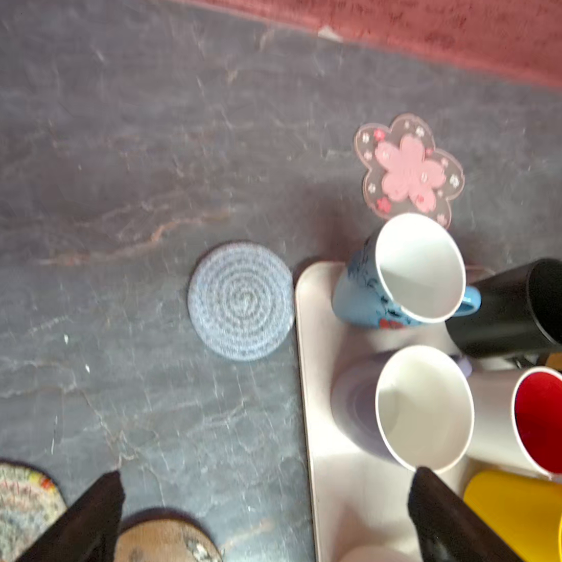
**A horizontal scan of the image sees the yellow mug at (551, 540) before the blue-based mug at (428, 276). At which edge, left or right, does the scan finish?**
left

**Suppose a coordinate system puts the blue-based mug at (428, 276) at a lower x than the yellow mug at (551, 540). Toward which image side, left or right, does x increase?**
right

